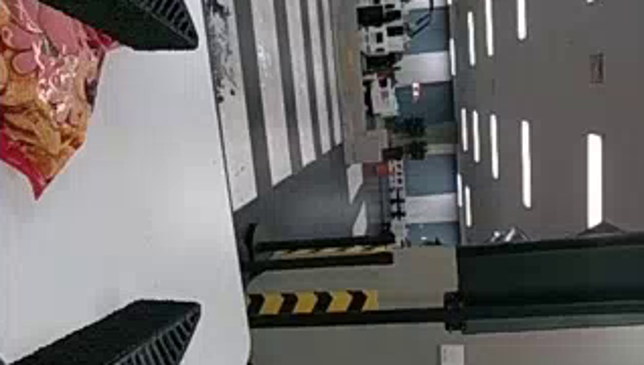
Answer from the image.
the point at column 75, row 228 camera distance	38.8 cm
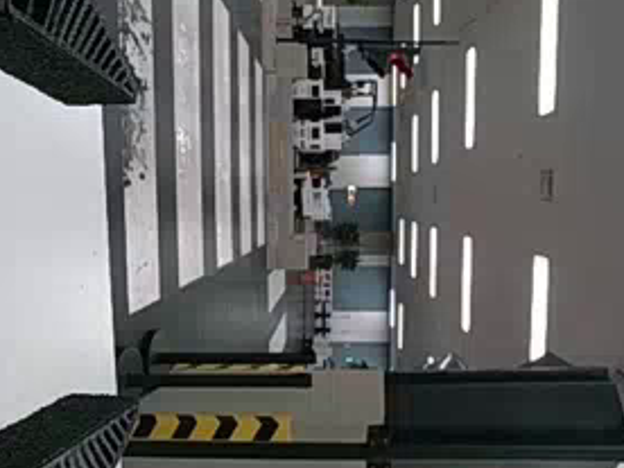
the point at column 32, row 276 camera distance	45.4 cm
